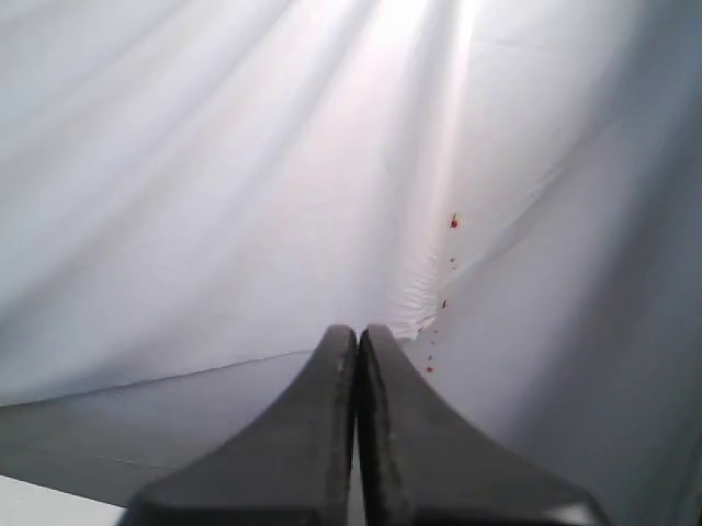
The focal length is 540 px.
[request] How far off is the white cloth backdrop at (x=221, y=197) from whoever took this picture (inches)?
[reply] Roughly 34 inches
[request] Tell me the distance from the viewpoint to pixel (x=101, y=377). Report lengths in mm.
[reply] Roughly 954 millimetres
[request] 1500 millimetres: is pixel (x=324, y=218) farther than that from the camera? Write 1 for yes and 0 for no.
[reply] 0
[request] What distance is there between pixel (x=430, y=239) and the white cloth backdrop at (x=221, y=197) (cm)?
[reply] Roughly 34 centimetres
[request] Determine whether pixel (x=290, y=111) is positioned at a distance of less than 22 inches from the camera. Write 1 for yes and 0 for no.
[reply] 0
